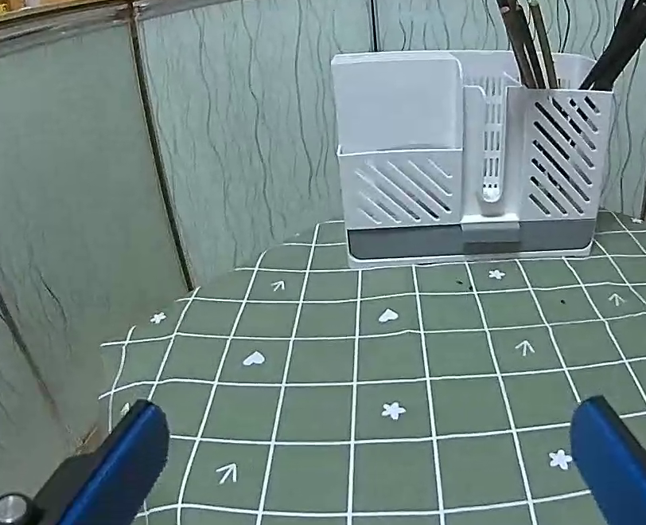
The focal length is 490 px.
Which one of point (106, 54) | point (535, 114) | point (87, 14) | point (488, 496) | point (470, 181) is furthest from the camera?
point (106, 54)

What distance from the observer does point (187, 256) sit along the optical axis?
1041 mm

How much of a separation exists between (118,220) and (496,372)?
74.4cm

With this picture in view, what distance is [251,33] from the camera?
75.1cm

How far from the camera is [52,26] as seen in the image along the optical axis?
0.623 meters

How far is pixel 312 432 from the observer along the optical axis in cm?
28.9

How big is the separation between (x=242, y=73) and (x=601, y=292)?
0.667m

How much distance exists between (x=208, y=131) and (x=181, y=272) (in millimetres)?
336

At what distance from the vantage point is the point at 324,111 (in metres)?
0.787

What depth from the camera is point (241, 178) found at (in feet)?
2.946

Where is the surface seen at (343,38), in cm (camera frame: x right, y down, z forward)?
(2.7, -35.2, 71.5)

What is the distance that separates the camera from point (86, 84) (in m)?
0.722

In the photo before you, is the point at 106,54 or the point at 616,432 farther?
the point at 106,54

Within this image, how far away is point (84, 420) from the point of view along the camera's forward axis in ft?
2.496

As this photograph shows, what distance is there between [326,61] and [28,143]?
0.484 meters

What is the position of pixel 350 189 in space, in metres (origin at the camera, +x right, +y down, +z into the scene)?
(0.023, -0.062, 0.412)

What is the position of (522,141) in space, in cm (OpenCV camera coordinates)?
(16.5, -10.2, 37.7)

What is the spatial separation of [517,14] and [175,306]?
0.359m

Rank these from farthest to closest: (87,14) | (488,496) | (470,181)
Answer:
1. (87,14)
2. (470,181)
3. (488,496)

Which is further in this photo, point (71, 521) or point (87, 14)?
point (87, 14)

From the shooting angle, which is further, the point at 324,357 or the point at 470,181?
the point at 470,181

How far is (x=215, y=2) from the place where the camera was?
0.738m

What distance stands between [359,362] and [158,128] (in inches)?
29.05
